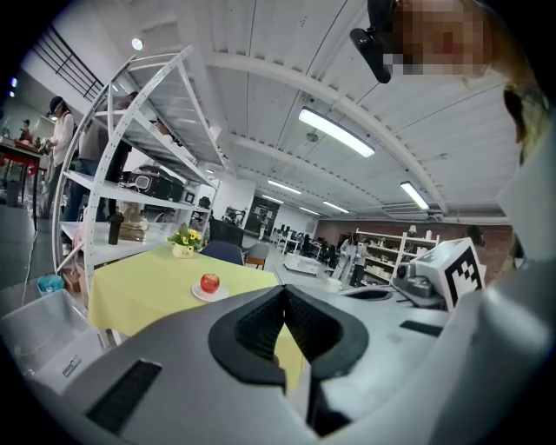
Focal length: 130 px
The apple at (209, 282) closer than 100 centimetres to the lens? yes
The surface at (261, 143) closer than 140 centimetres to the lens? no
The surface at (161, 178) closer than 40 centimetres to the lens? no
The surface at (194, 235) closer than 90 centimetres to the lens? yes
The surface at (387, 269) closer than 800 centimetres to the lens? yes
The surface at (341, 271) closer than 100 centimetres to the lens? no
